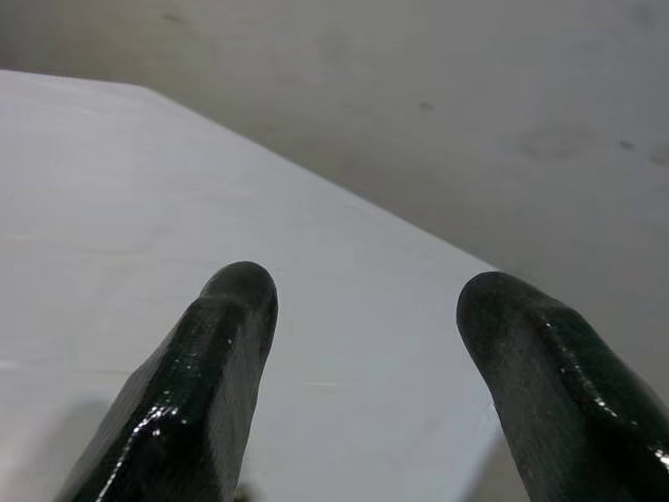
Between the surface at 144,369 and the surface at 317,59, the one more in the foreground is the surface at 144,369.
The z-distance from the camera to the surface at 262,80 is 824mm.
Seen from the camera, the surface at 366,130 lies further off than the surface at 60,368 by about 591mm.
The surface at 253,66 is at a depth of 823mm.
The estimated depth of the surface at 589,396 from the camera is 60mm.
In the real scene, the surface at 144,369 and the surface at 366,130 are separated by 783mm, point to point.
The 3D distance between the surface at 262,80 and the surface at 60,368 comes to 720mm.
